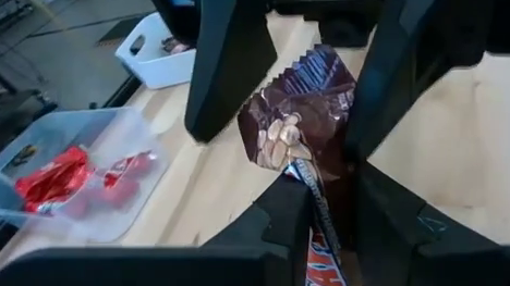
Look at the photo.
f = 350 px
Query: Is the fingertip distance to the brown candy located at 300,120 shorter than 6 cm? (yes/no)
Result: yes
